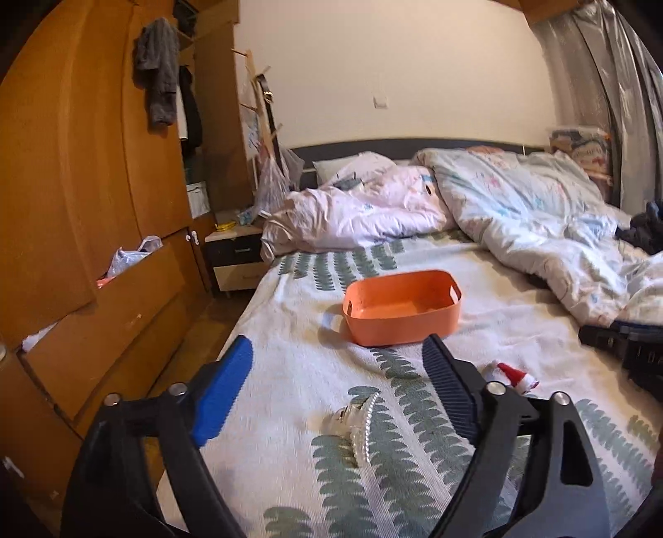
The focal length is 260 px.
<question>Distance from camera: which is greater, pixel (x=417, y=306) or pixel (x=476, y=147)?
(A) pixel (x=417, y=306)
(B) pixel (x=476, y=147)</question>
<answer>B</answer>
<question>Estimate the distance from the camera to the orange plastic basket at pixel (x=402, y=308).
(A) 0.27 metres
(B) 0.50 metres</question>
<answer>B</answer>
<question>depth from camera for pixel (x=257, y=236)
(A) 0.53 metres
(B) 1.37 metres
(C) 0.33 metres
(D) 0.85 metres</question>
<answer>B</answer>
<question>Would the nightstand at pixel (x=236, y=257) be more than 3 metres from the camera in this shot?
(A) No
(B) Yes</question>
<answer>A</answer>
<question>What distance is pixel (x=387, y=104) from the camera at?
(A) 0.98 metres
(B) 1.40 metres
(C) 0.69 metres
(D) 1.99 metres</question>
<answer>B</answer>
